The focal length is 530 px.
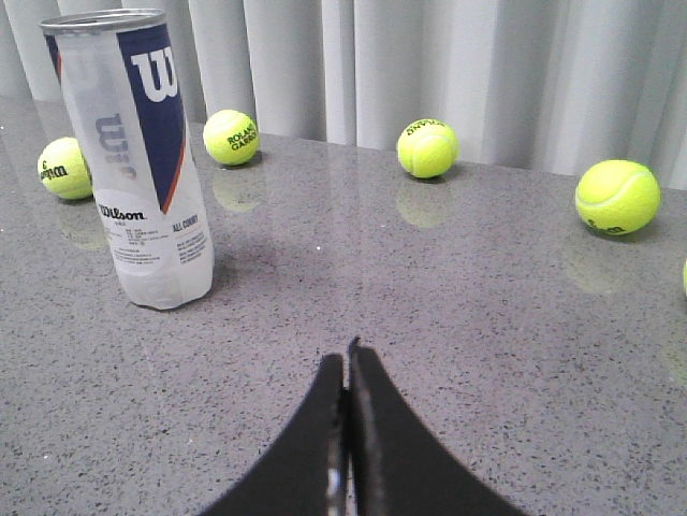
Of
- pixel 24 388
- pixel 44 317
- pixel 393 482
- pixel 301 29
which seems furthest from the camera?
pixel 301 29

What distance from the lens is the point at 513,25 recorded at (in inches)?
22.56

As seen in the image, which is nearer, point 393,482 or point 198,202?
point 393,482

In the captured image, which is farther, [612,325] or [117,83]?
[612,325]

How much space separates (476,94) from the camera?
624 mm

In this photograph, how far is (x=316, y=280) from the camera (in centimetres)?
44.4

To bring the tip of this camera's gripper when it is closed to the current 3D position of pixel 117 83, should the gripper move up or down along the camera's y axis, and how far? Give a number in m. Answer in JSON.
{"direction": "up", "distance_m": 0.126}

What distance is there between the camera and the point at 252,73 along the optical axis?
755 mm

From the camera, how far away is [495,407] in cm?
31.8

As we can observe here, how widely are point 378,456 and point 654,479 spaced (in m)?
0.269

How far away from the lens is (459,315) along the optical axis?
39.6 centimetres

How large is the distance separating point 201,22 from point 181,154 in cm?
47.1

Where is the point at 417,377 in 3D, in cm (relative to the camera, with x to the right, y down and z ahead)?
(5.0, 8.5, 34.2)

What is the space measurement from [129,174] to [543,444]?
299 millimetres

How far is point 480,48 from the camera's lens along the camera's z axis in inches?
23.46

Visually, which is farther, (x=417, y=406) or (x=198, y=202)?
(x=198, y=202)

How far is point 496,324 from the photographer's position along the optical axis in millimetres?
386

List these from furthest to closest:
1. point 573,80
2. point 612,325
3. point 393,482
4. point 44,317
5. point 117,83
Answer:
point 573,80, point 44,317, point 612,325, point 117,83, point 393,482

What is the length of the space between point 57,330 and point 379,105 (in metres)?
0.457

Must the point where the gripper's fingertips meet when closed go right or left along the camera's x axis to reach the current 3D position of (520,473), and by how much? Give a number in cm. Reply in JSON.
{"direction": "right", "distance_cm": 9.1}

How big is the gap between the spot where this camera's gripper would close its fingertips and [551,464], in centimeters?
21.7

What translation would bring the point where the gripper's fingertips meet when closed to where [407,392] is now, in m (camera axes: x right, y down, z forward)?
(0.039, 0.060, 0.215)

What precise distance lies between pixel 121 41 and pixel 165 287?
7.00 inches

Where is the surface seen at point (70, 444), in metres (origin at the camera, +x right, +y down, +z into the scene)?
(-0.155, 0.114, 0.307)

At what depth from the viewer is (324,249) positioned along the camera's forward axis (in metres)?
0.487

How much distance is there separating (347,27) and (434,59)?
0.374ft

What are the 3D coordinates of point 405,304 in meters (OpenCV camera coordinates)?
(0.050, 0.046, 0.409)
